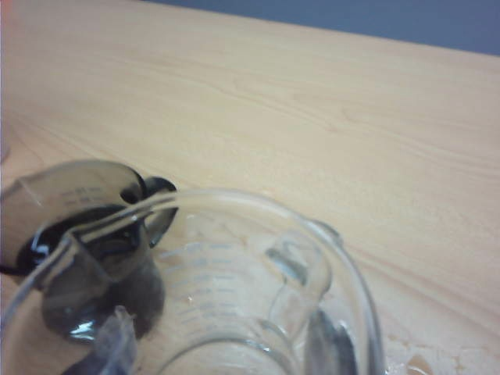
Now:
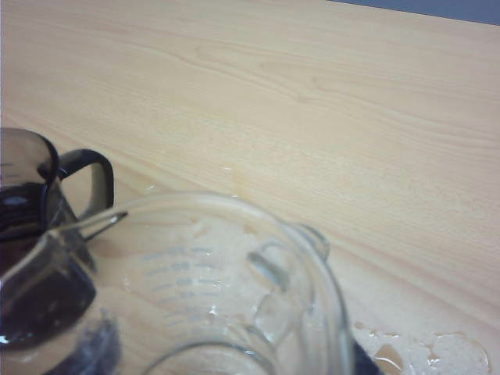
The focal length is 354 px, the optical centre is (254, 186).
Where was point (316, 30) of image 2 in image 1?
[345, 63]
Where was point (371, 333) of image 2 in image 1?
[403, 345]
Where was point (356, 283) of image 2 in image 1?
[388, 300]
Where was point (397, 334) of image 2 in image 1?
[426, 346]
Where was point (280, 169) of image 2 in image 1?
[316, 195]
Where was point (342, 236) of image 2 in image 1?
[375, 257]
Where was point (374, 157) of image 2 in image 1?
[402, 185]
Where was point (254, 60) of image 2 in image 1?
[287, 92]
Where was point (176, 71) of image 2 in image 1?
[217, 102]
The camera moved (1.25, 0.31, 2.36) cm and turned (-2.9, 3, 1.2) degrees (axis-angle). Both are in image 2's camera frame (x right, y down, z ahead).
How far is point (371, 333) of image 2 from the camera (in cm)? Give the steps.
Same point in image 1: (403, 345)
Lens distortion: small
Without the rotation = (403, 345) rotated by (2.9, -3, -1.2) degrees = (382, 318)
Shift in y = 318 - 333 = -15 px
Pixels from centre = 318 - 186 = 132 px
Depth = (focal length * move down - pixels from centre * move ahead) / shift = (354 * 0.31 - 132 * 2.36) / (-15) = (109.74 - 311.52) / (-15) = -201.78 / (-15) = 13.5 cm
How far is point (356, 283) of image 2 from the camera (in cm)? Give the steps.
Same point in image 1: (388, 300)
Lens distortion: small
Without the rotation = (388, 300) rotated by (2.9, -3, -1.2) degrees = (368, 276)
Shift in x = 368 - 356 = 12 px
Pixels from centre = 368 - 254 = 114 px
Depth = (focal length * move right - pixels from centre * move ahead) / shift = (354 * 1.25 - 114 * 2.36) / 12 = (442.5 - 269.04) / 12 = 173.46 / 12 = 14.5 cm
